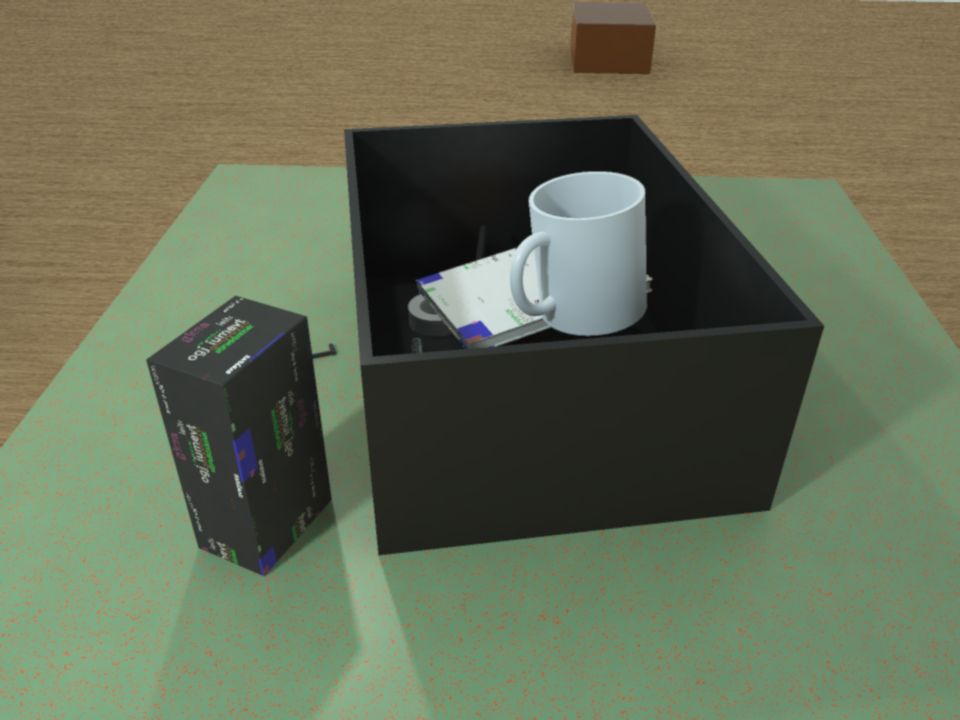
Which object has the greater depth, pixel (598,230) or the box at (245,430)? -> pixel (598,230)
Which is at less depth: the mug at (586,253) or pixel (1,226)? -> mug at (586,253)
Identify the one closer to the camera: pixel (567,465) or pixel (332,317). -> pixel (567,465)
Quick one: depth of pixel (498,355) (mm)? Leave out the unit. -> 518
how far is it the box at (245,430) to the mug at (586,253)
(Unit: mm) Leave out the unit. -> 270
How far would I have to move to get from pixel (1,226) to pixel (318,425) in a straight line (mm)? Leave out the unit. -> 2285
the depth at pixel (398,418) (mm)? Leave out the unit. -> 535
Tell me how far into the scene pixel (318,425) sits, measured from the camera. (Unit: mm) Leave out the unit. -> 602
